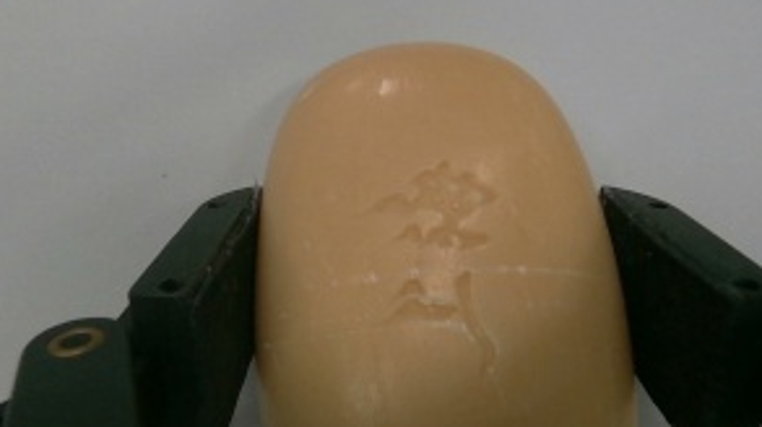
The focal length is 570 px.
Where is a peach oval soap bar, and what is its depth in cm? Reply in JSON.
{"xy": [446, 363], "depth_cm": 6.8}
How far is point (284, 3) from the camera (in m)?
0.133
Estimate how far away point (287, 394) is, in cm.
7.2
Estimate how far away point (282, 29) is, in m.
0.130
